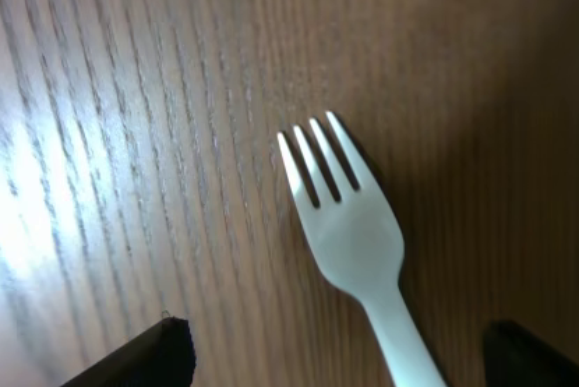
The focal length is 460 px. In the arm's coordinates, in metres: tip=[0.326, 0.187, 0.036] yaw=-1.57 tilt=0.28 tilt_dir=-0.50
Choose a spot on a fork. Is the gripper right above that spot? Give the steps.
Fork: at (352, 231)
Where the gripper would land: (308, 261)
Error right in the picture ≈ 0.013 m
Error up in the picture ≈ 0.010 m
Picture right, in the arm's axes = (cos(yaw), sin(yaw)) = (cos(-1.57), sin(-1.57)) = (0.001, -1.000)
Picture up, in the arm's axes = (-sin(yaw), cos(yaw)) = (1.000, 0.001)
Move = error right × picture right + error up × picture up = 0.013 × (0.001, -1.000) + 0.010 × (1.000, 0.001) = (0.010, -0.013) m
Target = tip + move = (0.326, 0.187) + (0.010, -0.013) = (0.336, 0.174) m
Length of the move = √(0.010² + (-0.013)²) = 0.016 m
Lined up (within 0.02 m)? 0.016 < 0.02, so yes
